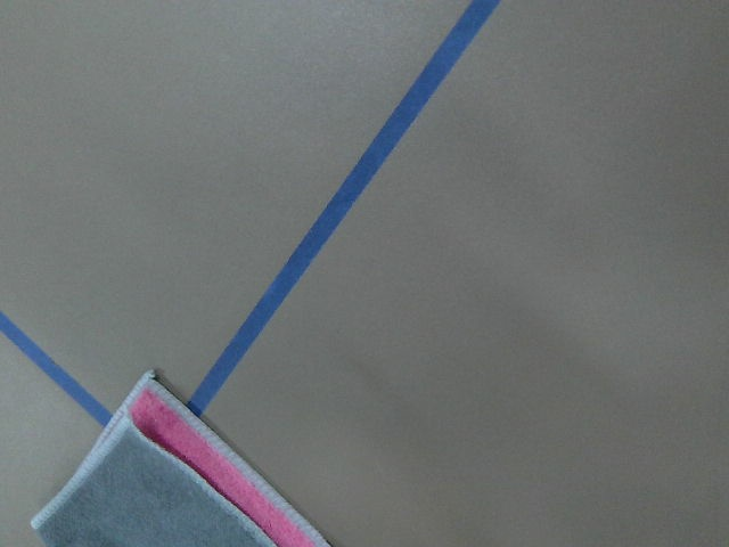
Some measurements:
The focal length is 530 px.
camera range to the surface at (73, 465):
30.9 cm
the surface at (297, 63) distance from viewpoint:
25.1 cm
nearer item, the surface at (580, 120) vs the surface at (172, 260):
the surface at (580, 120)
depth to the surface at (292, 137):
25.5 cm
